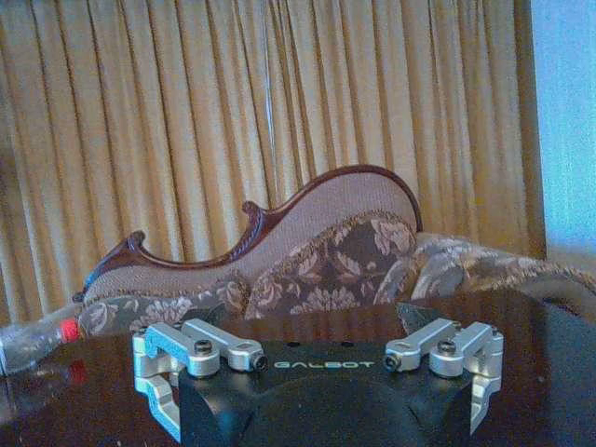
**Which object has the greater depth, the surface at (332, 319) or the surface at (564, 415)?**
the surface at (332, 319)

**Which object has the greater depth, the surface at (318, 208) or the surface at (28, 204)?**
the surface at (28, 204)

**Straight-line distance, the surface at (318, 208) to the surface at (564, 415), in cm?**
about 145 cm

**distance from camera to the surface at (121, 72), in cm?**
about 217 cm

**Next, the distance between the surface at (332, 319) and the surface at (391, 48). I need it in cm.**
about 216 cm

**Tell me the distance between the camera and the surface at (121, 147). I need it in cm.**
about 221 cm

